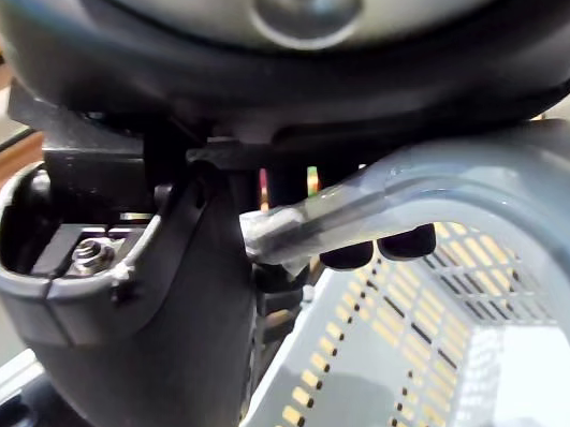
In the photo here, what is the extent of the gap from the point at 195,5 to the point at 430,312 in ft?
1.12

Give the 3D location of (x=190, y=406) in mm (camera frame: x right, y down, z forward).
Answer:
(-22, 44, 76)

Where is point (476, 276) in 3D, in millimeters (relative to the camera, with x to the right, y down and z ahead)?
(180, 59, 311)

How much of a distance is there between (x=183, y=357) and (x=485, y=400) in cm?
33.5

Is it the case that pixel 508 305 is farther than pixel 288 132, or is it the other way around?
pixel 508 305

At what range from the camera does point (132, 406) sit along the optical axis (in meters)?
0.07

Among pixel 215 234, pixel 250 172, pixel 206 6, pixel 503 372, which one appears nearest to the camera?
pixel 206 6

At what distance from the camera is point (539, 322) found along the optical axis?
30.6 cm

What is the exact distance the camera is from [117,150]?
58mm

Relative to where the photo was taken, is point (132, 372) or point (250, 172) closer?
point (132, 372)

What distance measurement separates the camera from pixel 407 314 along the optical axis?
1.005 feet

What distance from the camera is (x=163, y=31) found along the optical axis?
0.05 metres

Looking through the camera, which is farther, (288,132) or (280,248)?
(280,248)

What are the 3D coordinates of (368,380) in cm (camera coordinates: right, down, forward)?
(6.8, 13.6, 27.1)

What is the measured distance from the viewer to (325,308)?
10.37 inches

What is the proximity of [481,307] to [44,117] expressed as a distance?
37.8 centimetres

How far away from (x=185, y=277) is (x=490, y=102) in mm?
65

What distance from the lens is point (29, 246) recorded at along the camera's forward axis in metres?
0.06

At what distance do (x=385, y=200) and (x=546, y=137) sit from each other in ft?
0.10

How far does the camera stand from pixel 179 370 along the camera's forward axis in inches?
2.70

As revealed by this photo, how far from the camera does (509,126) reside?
6.0cm

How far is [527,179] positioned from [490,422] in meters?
0.33

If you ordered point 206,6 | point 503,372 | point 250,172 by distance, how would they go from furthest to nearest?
point 503,372
point 250,172
point 206,6
